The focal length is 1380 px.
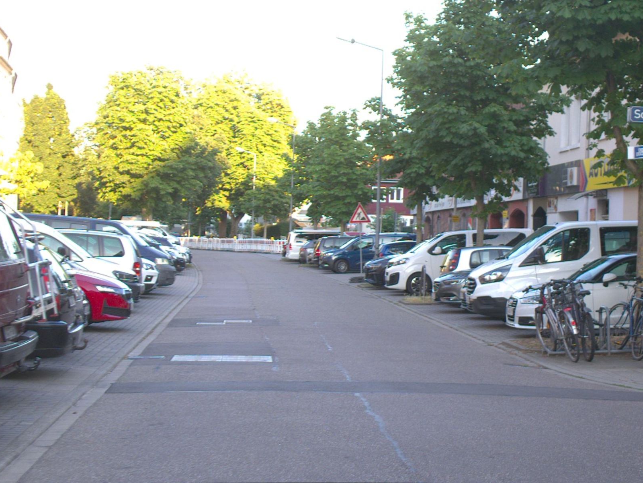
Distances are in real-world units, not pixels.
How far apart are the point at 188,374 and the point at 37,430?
4.97 meters

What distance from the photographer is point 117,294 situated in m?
22.0

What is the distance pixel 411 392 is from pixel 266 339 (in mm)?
7784

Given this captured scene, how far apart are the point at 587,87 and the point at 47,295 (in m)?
10.6

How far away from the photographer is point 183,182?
220 feet

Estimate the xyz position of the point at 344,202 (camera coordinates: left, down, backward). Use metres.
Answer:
(-1.22, -2.04, -73.30)

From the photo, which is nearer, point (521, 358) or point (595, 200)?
point (521, 358)

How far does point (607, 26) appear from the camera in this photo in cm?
1923

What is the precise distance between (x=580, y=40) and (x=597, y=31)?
282 millimetres

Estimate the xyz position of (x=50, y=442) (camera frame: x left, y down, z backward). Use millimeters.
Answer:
(2101, 1548, -10671)

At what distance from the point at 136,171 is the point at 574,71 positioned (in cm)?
4766

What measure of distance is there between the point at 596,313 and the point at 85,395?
25.4 feet

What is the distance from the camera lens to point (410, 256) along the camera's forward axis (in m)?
41.0

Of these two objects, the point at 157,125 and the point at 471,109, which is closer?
the point at 471,109

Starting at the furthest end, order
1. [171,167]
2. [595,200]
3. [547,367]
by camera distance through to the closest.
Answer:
[171,167]
[595,200]
[547,367]

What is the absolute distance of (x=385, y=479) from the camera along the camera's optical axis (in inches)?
360

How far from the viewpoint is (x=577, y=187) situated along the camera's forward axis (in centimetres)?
4554

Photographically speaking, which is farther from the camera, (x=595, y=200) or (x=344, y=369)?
(x=595, y=200)

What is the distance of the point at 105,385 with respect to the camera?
14.6m

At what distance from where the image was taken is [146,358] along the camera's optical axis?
18.3 metres

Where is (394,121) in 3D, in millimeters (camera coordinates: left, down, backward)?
(-2488, -4039, -46661)

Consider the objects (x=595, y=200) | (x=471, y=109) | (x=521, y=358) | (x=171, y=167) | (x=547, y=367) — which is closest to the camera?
(x=547, y=367)

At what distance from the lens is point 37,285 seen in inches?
466
